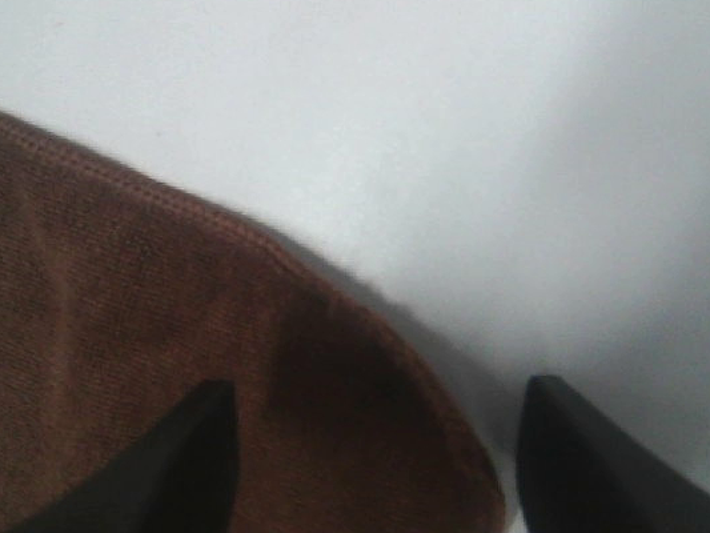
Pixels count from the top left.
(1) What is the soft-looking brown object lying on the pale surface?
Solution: A brown cloth
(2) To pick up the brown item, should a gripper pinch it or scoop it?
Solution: Pinch
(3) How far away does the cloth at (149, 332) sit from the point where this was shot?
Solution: 15.0 centimetres.
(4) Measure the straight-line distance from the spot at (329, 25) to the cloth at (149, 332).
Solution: 7.7 centimetres.
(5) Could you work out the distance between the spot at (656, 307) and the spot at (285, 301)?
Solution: 7.4 centimetres.
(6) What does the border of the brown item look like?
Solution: It has a raised, ribbed hem running along its edge.
